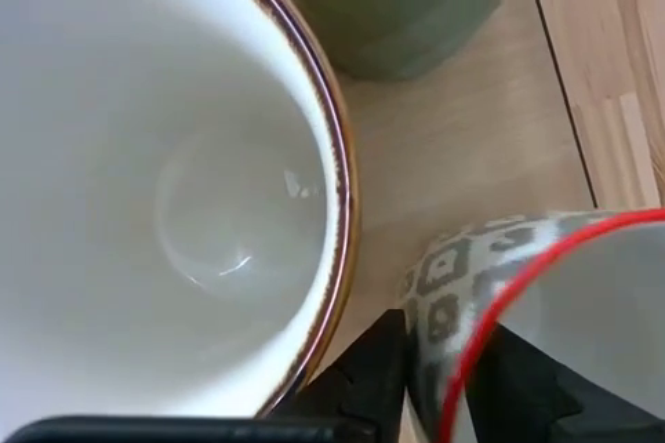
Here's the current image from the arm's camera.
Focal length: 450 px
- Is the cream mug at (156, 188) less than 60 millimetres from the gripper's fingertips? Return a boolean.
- False
